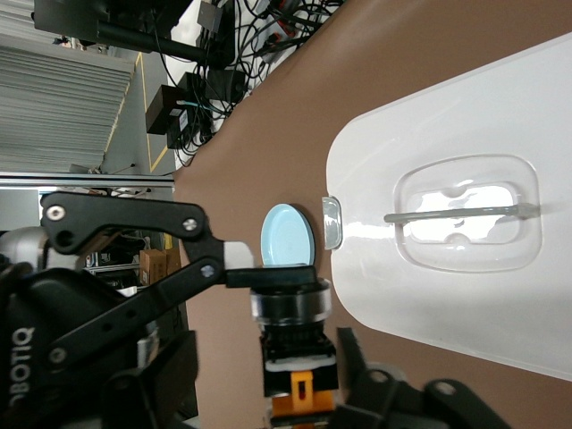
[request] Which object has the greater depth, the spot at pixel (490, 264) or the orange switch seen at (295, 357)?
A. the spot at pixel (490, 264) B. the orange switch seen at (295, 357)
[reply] A
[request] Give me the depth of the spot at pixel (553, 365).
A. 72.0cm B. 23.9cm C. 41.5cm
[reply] B
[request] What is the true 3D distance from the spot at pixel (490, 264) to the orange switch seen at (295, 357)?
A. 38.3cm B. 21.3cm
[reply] B
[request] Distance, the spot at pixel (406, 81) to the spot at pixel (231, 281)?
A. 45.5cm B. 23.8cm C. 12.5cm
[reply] A
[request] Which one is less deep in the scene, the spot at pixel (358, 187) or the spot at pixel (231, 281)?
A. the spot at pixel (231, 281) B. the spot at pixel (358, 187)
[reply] A
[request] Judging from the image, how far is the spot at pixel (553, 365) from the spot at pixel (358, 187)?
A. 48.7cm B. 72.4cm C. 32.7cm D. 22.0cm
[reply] D
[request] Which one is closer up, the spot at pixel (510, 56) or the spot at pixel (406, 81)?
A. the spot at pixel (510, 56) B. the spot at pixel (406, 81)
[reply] A
